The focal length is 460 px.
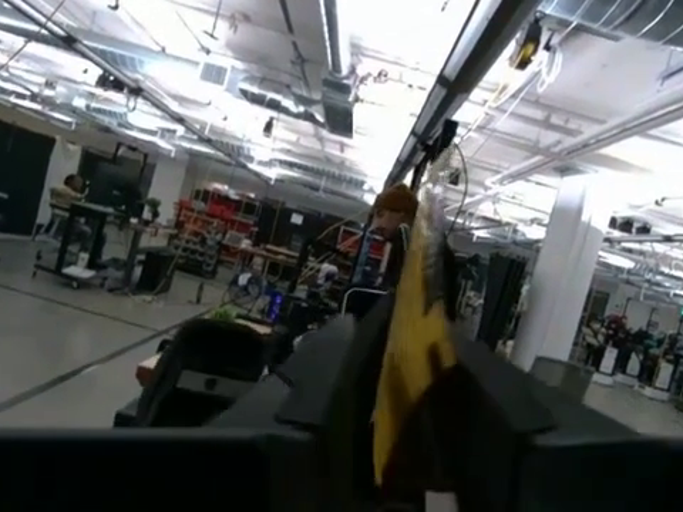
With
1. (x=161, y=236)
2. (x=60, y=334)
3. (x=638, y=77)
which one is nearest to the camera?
(x=638, y=77)

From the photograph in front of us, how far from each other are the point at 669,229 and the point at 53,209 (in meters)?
6.634

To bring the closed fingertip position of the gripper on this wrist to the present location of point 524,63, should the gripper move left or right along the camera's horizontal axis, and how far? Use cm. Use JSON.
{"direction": "right", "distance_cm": 120.1}

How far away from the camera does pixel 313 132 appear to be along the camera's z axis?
5254 mm

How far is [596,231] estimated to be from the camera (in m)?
4.385

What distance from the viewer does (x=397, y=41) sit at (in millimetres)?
3369

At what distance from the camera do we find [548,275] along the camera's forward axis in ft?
14.865

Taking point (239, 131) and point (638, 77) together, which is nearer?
point (638, 77)

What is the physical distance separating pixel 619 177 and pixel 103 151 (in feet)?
18.001

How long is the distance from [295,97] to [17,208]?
10.493 ft

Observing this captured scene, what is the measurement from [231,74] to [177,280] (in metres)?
2.412

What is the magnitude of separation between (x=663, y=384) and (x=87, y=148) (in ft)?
22.367

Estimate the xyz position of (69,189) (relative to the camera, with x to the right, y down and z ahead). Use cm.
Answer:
(-298.1, -72.4, 511.5)

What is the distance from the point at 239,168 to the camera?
537.3cm

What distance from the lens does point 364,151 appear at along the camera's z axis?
5203 millimetres

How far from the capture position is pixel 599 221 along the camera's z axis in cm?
439.5

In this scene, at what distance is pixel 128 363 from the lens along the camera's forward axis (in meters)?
3.489

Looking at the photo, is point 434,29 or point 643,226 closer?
point 434,29

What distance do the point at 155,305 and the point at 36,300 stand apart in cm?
111.5

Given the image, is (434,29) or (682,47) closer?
(682,47)

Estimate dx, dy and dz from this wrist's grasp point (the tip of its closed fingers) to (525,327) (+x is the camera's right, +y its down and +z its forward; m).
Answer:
(1.863, 0.711, 4.509)

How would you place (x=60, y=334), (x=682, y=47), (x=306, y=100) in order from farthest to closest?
(x=306, y=100), (x=60, y=334), (x=682, y=47)

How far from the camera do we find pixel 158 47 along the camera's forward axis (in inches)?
183.61

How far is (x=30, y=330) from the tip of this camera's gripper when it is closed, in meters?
4.279

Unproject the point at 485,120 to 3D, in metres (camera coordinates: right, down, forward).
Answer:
(1.297, -1.219, 4.098)

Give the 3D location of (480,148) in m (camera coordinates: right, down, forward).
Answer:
(1.426, -1.103, 4.695)

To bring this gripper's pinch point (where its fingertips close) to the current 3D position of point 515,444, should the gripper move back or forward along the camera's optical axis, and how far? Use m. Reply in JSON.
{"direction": "back", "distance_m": 0.048}
